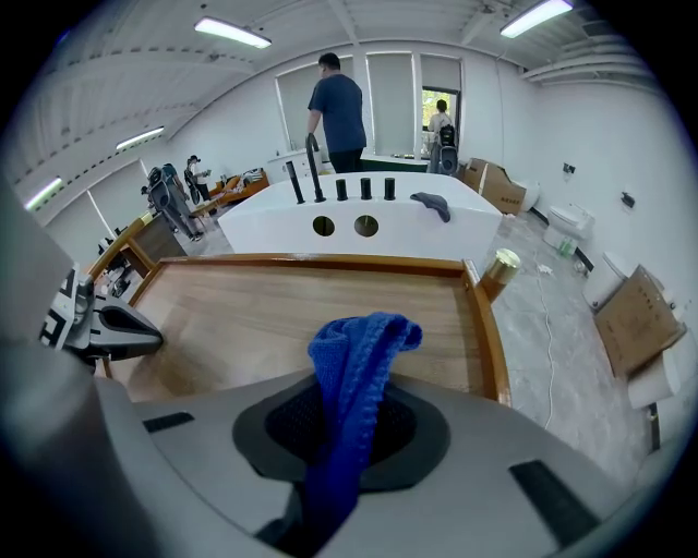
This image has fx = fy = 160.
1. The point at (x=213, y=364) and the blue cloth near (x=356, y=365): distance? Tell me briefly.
Roughly 0.154 m in a straight line.
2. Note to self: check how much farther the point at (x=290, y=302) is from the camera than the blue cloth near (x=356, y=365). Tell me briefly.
The point at (x=290, y=302) is 0.093 m farther back.
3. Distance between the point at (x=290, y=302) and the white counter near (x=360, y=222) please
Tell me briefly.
Looks like 0.634 m.
